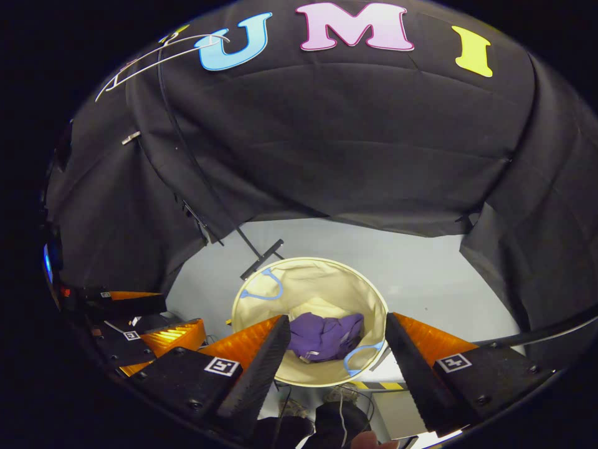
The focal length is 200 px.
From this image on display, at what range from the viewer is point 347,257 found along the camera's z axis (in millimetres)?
1029

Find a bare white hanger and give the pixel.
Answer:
[152,58]

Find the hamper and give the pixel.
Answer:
(315, 274)

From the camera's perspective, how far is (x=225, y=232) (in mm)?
1273

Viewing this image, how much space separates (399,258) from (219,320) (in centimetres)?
107.5

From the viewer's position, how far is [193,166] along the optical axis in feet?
2.893

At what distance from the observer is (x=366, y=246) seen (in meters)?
1.041

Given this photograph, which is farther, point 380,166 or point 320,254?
point 320,254

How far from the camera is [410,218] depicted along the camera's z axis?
3.111ft

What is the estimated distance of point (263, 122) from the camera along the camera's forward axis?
2.113 feet

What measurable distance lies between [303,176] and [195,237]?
0.948 metres

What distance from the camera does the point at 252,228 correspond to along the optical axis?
130.2 centimetres

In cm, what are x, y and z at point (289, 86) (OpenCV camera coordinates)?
(-5.9, -50.7, 50.7)

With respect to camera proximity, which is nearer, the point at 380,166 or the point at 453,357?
the point at 453,357

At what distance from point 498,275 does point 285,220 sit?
1.334 meters

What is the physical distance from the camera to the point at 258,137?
70.5 centimetres

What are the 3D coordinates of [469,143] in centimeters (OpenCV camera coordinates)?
(62.0, -36.6, 48.2)

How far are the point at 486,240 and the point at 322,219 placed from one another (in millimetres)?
981

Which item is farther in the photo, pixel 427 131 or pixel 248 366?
pixel 427 131
